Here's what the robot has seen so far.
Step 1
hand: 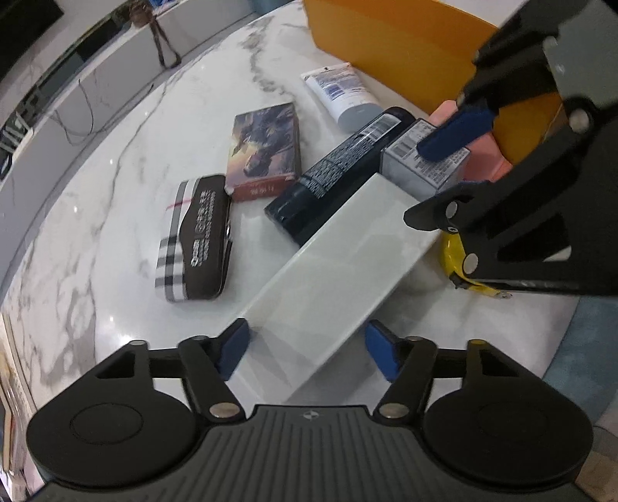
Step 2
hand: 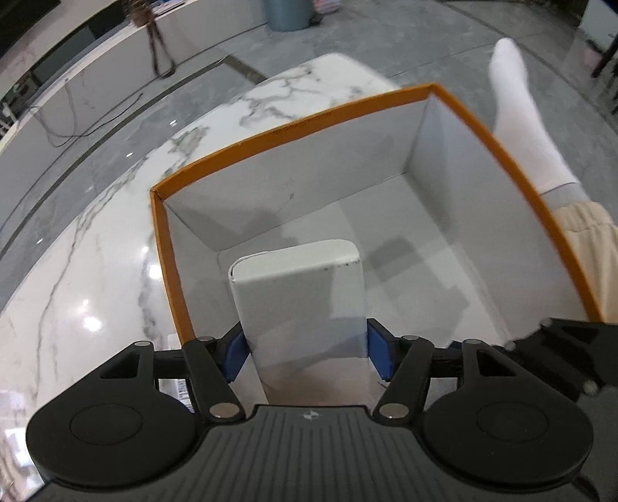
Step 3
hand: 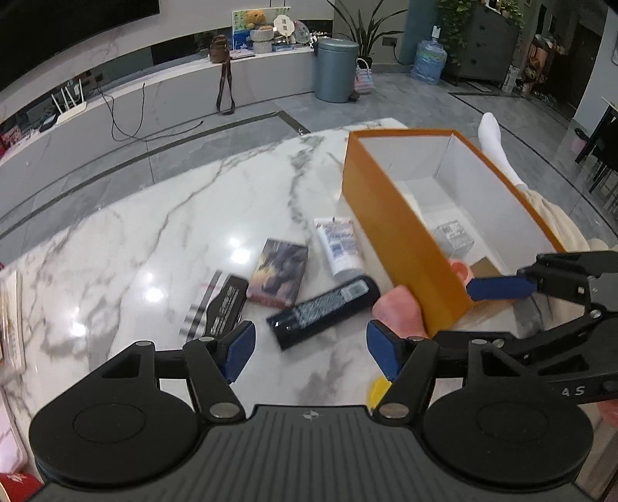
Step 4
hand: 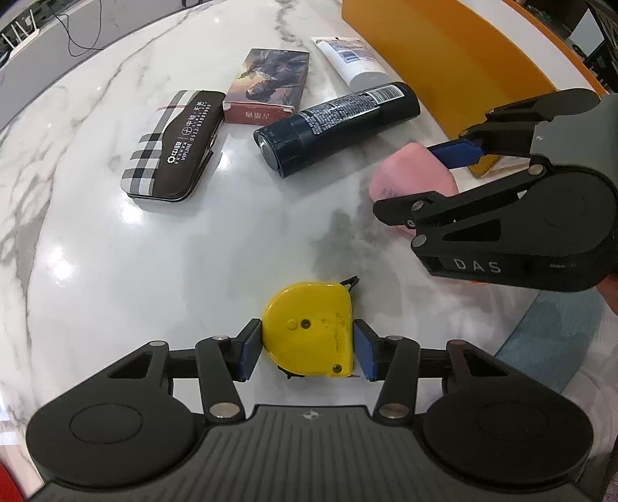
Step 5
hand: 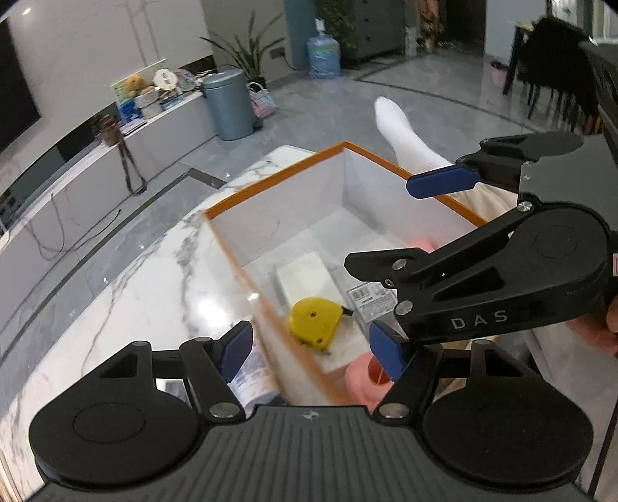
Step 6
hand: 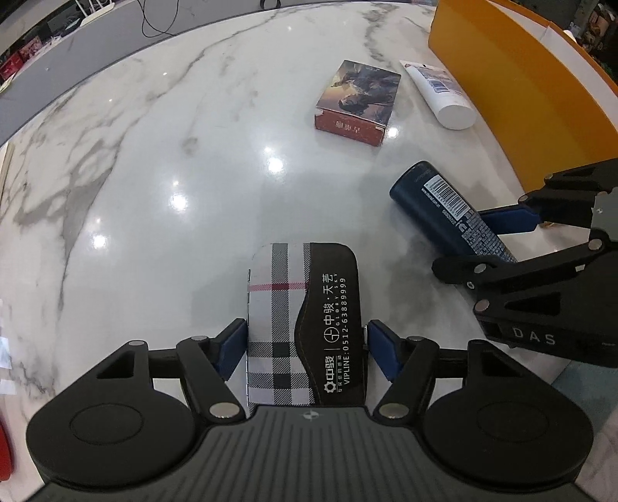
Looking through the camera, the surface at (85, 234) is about 18.5 centimeters away.
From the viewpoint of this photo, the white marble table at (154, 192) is 19.8 centimeters away.
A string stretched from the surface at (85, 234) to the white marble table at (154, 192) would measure 7.3 centimeters.
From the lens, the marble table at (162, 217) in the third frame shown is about 43.0 centimeters away.
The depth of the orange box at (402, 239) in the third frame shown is 33.0 centimeters.
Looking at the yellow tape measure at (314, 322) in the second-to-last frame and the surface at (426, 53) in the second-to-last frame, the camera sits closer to the yellow tape measure at (314, 322) in the second-to-last frame.
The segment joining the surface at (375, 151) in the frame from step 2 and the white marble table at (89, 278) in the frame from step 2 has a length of 33.6 centimeters.
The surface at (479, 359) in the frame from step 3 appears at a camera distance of 7.7 centimeters.
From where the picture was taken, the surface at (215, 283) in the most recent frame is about 17.4 centimeters away.
